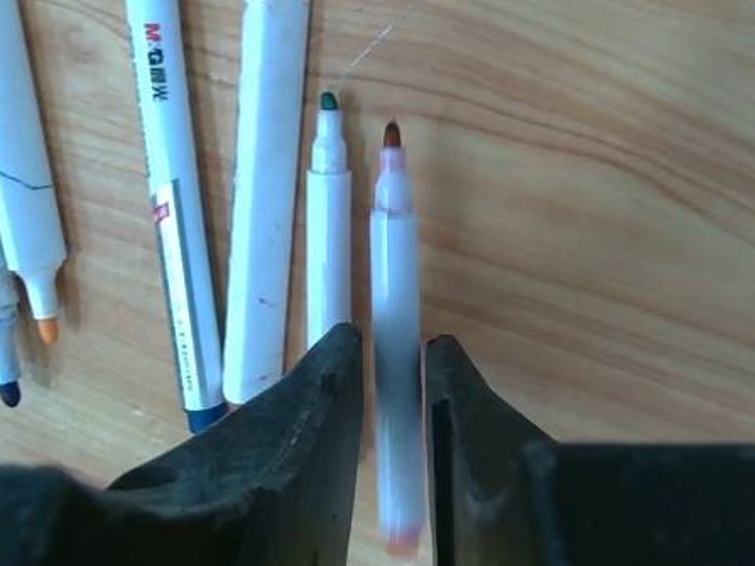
Q1. left or right to line up w/ the white pen near (276, 4)?
A1. Left, judging by the image.

Q2. Please estimate how far the white pen near (276, 4) lies ahead of the gripper tips along its pointing axis.
A2. 42 mm from the fingertips.

